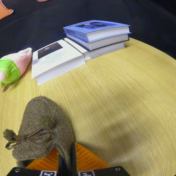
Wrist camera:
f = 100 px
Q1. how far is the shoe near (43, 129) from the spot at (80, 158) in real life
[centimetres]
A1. 6.4 cm.

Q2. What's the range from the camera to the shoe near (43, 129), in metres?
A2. 0.113 m.

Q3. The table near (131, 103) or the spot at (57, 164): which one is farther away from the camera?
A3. The table near (131, 103).

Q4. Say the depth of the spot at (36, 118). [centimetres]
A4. 12.6 cm.

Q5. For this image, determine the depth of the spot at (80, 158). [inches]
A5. 3.4 in.

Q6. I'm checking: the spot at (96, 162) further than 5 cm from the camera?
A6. Yep.

